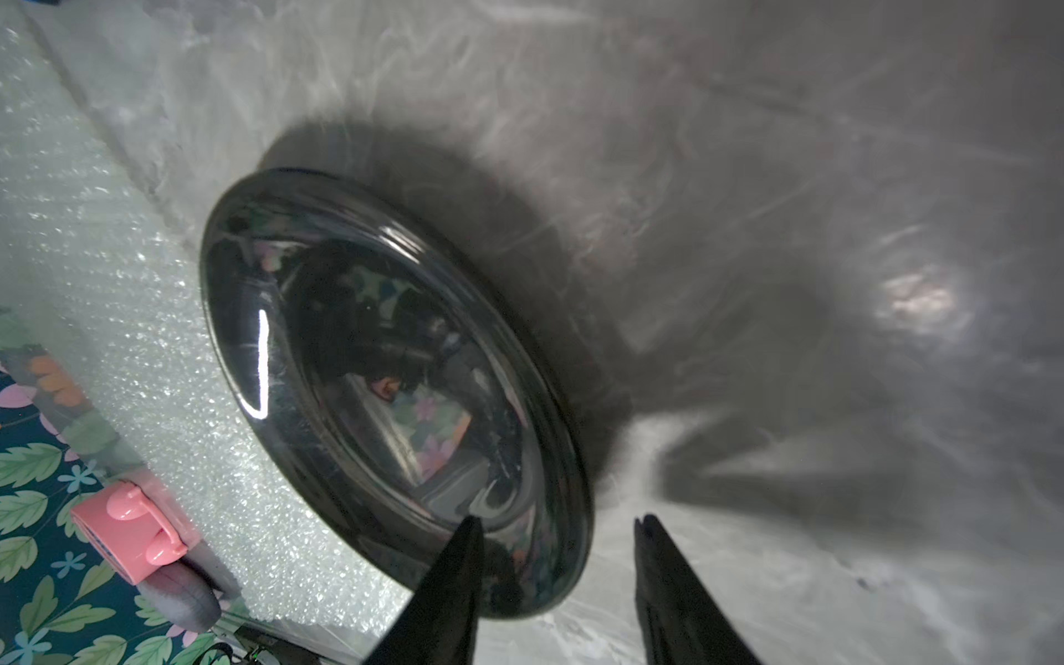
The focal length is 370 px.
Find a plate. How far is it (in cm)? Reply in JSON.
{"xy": [368, 368], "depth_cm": 13.3}
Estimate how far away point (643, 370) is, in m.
0.09
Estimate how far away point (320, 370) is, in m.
0.14
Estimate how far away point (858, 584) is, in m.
0.09
